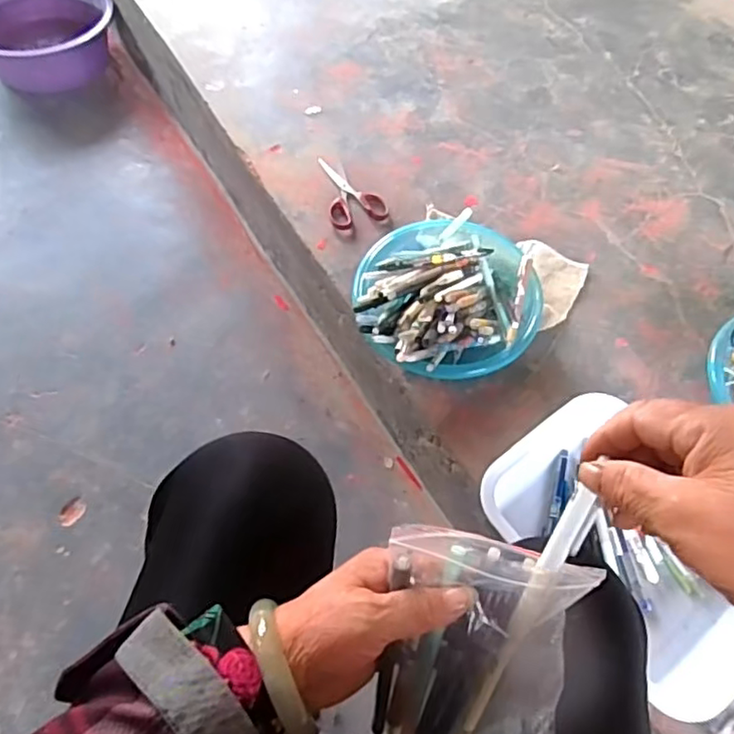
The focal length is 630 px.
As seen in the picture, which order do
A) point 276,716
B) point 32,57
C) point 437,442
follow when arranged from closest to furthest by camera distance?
1. point 276,716
2. point 437,442
3. point 32,57

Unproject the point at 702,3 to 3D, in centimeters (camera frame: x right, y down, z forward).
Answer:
(70.0, -75.8, 128.2)

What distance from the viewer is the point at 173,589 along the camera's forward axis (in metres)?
0.39

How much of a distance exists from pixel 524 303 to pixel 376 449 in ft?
1.05

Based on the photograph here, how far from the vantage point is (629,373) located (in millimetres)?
794

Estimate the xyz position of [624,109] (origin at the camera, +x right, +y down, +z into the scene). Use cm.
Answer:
(45.0, -44.9, 107.8)

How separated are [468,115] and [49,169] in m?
0.77

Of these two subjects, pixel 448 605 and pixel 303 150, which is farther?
pixel 303 150

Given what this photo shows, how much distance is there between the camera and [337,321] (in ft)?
2.98

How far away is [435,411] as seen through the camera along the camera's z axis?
76.8cm

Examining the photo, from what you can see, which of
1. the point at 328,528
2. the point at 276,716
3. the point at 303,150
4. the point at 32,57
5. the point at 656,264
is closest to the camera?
the point at 276,716

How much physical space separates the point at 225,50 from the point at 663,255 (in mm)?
804

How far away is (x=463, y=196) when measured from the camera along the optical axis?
0.95 metres

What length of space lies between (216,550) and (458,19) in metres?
1.15

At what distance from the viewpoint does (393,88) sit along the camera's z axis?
3.521ft

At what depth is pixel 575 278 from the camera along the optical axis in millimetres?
872

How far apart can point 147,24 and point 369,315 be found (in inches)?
32.02

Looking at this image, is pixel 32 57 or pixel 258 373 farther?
pixel 32 57

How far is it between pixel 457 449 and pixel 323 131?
1.883ft

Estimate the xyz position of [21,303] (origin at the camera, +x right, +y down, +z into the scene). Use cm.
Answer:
(-53.8, -10.0, 102.5)

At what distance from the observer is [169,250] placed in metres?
1.09

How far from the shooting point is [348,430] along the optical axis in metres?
0.94

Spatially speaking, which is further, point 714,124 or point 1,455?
point 714,124
